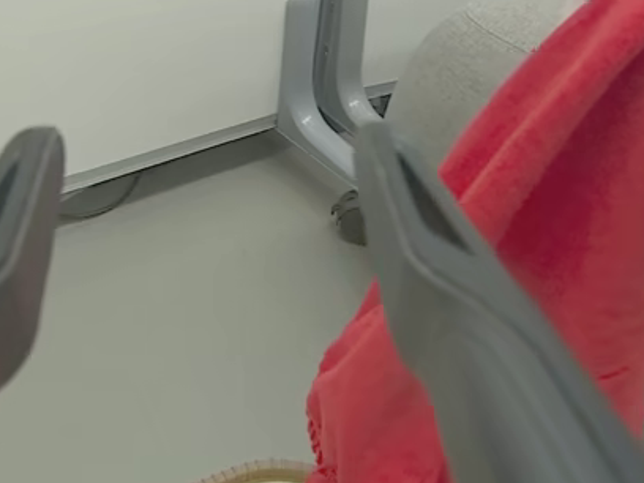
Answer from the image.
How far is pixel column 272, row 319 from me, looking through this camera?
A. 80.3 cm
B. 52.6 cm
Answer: A
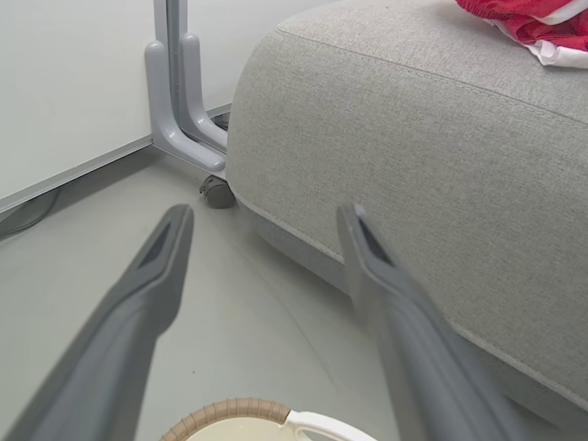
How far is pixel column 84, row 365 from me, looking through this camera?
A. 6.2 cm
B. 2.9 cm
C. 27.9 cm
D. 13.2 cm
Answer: A
